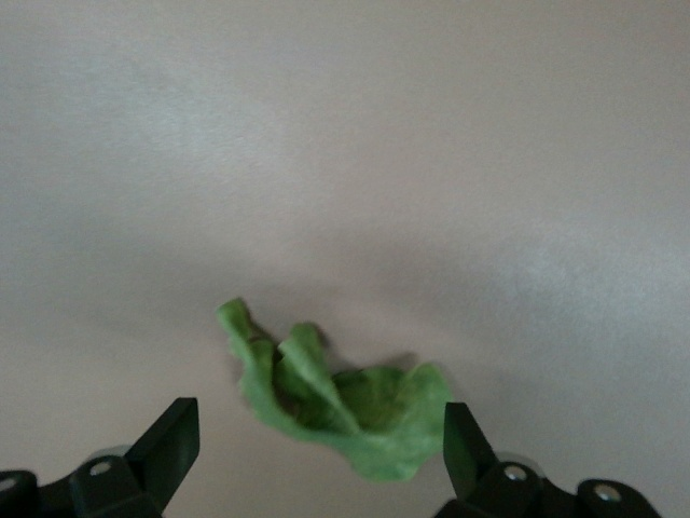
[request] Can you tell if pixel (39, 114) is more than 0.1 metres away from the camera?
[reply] yes
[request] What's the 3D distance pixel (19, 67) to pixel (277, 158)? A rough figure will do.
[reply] around 0.13 metres
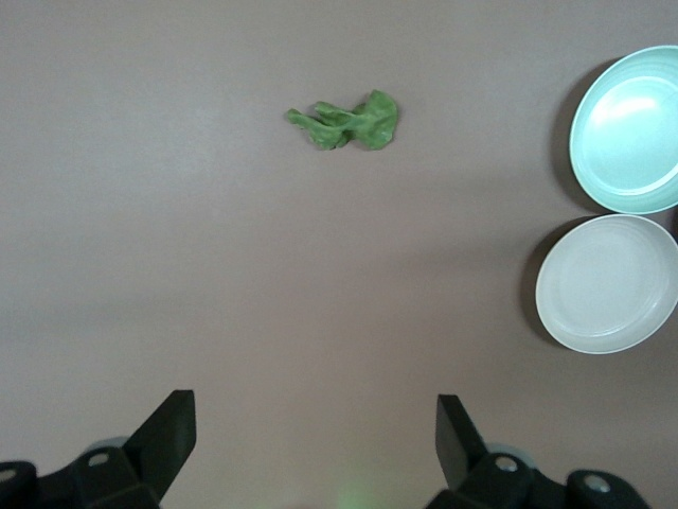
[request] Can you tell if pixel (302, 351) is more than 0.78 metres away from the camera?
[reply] no
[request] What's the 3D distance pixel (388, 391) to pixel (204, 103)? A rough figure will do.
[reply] around 0.47 metres
